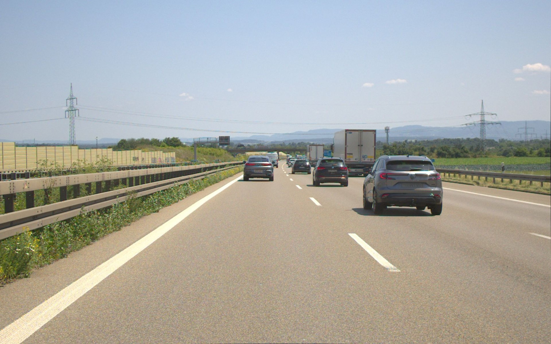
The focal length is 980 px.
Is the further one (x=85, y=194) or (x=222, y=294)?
(x=85, y=194)

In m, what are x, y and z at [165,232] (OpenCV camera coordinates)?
(-2.11, 1.25, 19.25)

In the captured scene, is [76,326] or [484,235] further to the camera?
[484,235]

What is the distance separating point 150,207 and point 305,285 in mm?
14272

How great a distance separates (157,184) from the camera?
28.4 m

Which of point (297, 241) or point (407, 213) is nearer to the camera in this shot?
point (297, 241)

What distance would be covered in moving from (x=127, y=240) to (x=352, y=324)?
9142 mm

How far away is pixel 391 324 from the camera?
903 cm

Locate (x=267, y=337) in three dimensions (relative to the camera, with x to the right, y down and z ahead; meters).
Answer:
(-0.05, 1.41, 8.25)

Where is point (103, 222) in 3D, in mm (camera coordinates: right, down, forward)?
(-3030, 952, 17520)

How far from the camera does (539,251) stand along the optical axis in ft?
52.5

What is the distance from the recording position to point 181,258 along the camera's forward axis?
14.5 m

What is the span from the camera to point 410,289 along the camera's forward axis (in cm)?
1127

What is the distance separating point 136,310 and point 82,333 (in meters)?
1.28

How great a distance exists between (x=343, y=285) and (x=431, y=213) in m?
15.0

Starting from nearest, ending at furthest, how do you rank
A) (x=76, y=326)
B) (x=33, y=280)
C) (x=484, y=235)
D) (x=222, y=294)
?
(x=76, y=326) < (x=222, y=294) < (x=33, y=280) < (x=484, y=235)

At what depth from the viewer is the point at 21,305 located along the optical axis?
9.90 metres

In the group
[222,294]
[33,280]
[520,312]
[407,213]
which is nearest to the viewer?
[520,312]

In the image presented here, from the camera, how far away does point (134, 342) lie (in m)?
7.98

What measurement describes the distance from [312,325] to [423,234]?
1072cm

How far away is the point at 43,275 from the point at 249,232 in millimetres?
7586

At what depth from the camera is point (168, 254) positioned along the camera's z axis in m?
15.1

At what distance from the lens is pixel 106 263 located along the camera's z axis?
543 inches
